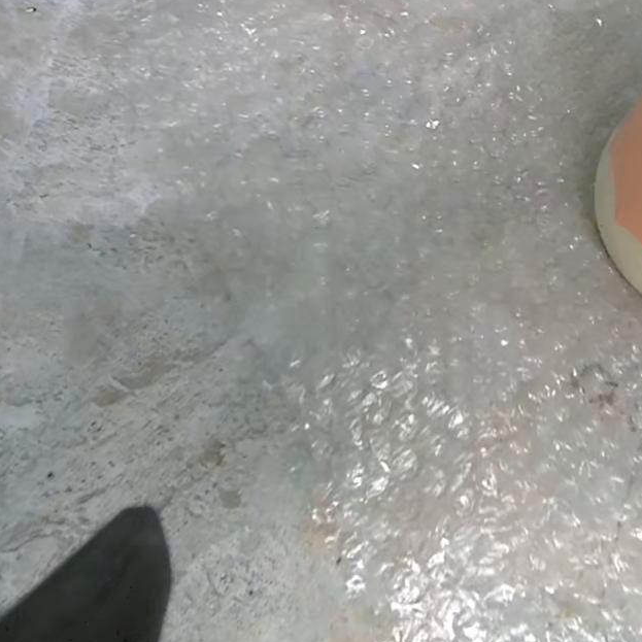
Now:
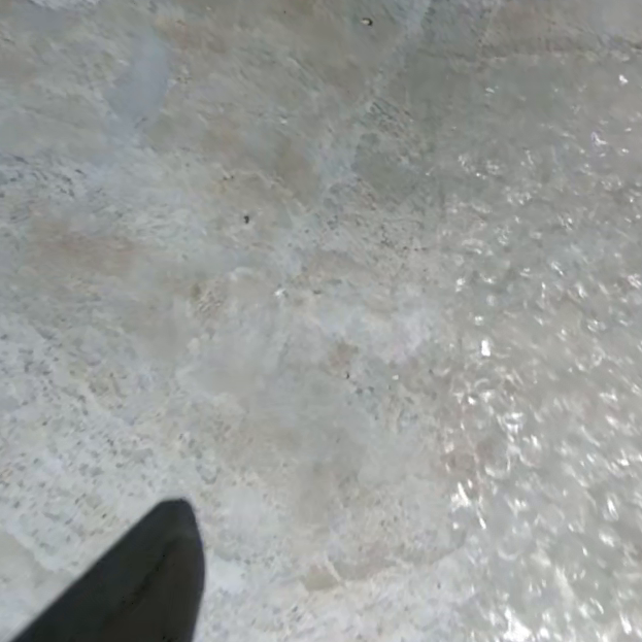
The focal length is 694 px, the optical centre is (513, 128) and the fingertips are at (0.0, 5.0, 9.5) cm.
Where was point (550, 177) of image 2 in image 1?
[219, 64]
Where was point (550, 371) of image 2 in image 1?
[266, 192]
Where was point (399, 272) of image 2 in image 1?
[112, 164]
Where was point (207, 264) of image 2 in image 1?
out of view
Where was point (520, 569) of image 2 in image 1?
[291, 337]
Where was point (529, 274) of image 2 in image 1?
[224, 131]
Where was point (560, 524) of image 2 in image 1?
[314, 295]
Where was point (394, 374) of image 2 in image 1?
[130, 233]
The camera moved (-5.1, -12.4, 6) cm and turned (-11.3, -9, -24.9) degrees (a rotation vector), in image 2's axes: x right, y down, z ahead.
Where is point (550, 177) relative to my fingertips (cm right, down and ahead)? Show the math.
Match in image 1: (219, 64)
Lens distortion: small
Corrected for the turn = (219, 64) rotated by (11.3, 9, 24.9) degrees = (408, -165)
Disparity in y = -165 - 177 = -342 px
Pixels from centre = -165 - 128 = -293 px
Depth = (focal length · move down - pixels from centre · move ahead) / disparity = (694 · (-12.4) - (-293) · 6) / (-342) = (-8605.6 - (-1758)) / (-342) = -6847.6 / (-342) = 20.0 cm
Right of the camera = (x - centre x) · depth / focal length = (550 - 513) · 20.0 / 694 = 1.1 cm
Down from the camera = (y - centre y) · depth / focal length = (177 - 128) · 20.0 / 694 = 1.4 cm
Offset = (right, down, depth) - fingertips = (1.1, 1.4, 20.0) - (0.0, 5.0, 9.5) = (1.1, -3.6, 10.5) cm
Between the fingers? no
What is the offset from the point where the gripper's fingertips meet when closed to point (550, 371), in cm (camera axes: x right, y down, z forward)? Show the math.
Match in image 1: (266, 192)
Lens distortion: small
Corrected for the turn = (266, 192) rotated by (11.3, 9, 24.9) degrees = (403, -25)
Disparity in y = -25 - 371 = -396 px
Pixels from centre = -25 - 128 = -153 px
Depth = (focal length · move down - pixels from centre · move ahead) / disparity = (694 · (-12.4) - (-153) · 6) / (-396) = (-8605.6 - (-918)) / (-396) = -7687.6 / (-396) = 19.4 cm
Right of the camera ≈ 1.1 cm
Down from the camera ≈ 6.4 cm
Offset = (right, down, depth) - fingertips = (1.1, 6.4, 19.4) - (0.0, 5.0, 9.5) = (1.1, 1.4, 9.9) cm
Between the fingers? no
